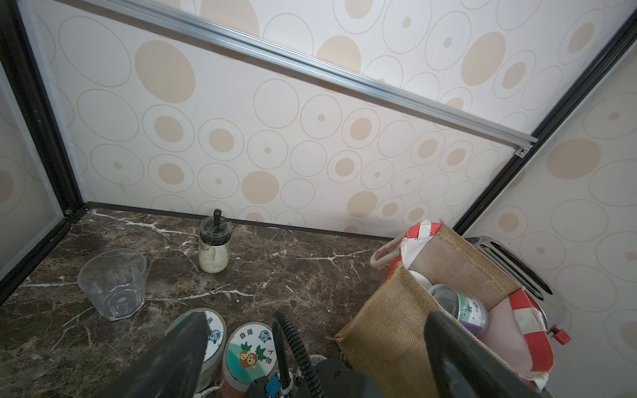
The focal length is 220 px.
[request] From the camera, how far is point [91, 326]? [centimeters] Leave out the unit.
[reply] 36.8
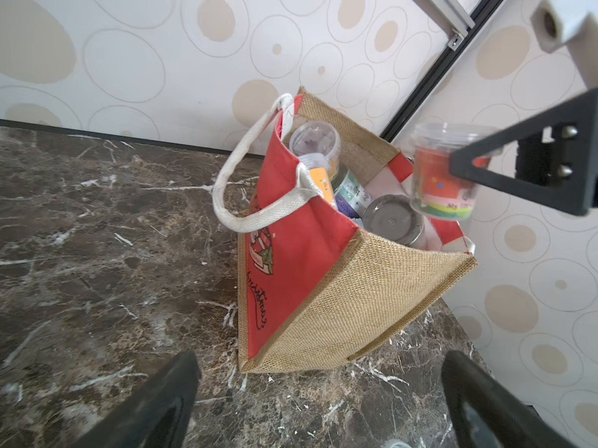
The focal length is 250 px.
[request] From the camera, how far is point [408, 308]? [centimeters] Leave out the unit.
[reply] 28.5
